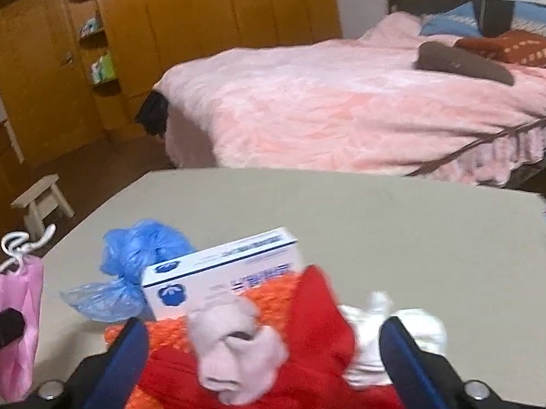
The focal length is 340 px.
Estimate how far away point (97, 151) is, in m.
2.845
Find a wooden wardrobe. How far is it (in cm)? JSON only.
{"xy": [154, 13], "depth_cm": 233.8}
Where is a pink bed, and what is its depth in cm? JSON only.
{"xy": [374, 106], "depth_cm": 61.6}
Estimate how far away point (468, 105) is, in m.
0.650
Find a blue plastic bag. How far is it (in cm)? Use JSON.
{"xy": [132, 265], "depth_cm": 23.0}
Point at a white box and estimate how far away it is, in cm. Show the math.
Position in the image: (220, 271)
Opposite edges: (144, 297), (297, 248)
Span in pixels = sqrt((297 - 144)^2 + (297 - 248)^2) = 161 px
Real span ≈ 10.3 cm
Depth = focal length * real span / span in pixels = 340 * 10.3 / 161 = 21.8 cm
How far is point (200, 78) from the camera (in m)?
1.090
